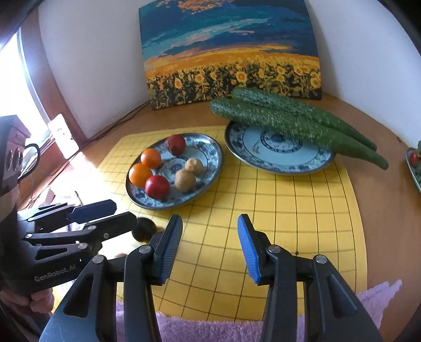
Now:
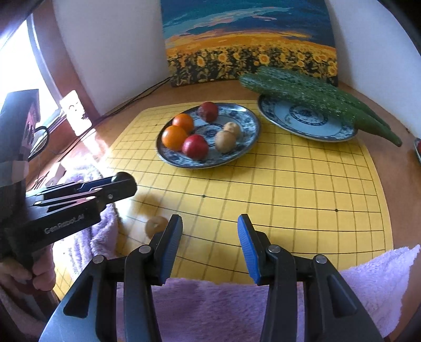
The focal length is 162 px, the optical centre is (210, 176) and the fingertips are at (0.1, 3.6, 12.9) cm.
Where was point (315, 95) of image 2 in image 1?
[286, 119]
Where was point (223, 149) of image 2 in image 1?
[181, 189]
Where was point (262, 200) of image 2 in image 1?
[215, 243]
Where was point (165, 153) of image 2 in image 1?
[133, 190]
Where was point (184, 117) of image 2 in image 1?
[151, 153]
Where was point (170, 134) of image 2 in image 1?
[135, 172]
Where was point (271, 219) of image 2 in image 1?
[222, 263]
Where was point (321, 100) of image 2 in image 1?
[293, 125]
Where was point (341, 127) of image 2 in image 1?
[317, 151]
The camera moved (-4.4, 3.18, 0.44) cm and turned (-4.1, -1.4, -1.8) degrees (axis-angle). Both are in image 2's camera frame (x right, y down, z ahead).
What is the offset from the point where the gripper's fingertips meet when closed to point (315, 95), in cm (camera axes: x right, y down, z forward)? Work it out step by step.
Match in image 1: (286, 119)
Lens distortion: too large to triangulate
Estimated depth: about 17.5 cm
Right of the camera: about 15.1 cm
Down from the camera: about -11.7 cm
Offset = (right, down, depth) - fingertips = (15.1, -11.7, 17.5) - (0.1, 3.6, 12.9) = (15.0, -15.3, 4.6) cm
Between the fingers? no
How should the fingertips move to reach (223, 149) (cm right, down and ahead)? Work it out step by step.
Match in image 1: (181, 189)
Lens distortion: small
Without the rotation = (181, 189) rotated by (4.1, 1.4, 1.8) degrees = (185, 177)
Parallax in x = 185 - 223 = -38 px
Pixels from centre = 185 - 210 = -25 px
Depth = (focal length * move right - pixels from centre * move ahead) / parallax = (162 * (-4.4) - (-25) * 0.44) / (-38) = (-712.8 - (-11)) / (-38) = -701.8 / (-38) = 18.5 cm
Right of the camera = (x - centre x) * depth / focal length = (223 - 210) * 18.5 / 162 = 1.5 cm
Down from the camera = (y - centre y) * depth / focal length = (149 - 176) * 18.5 / 162 = -3.1 cm
Offset = (right, down, depth) - fingertips = (1.5, -3.1, 18.5) - (0.1, 3.6, 12.9) = (1.4, -6.7, 5.6) cm
Between the fingers? no
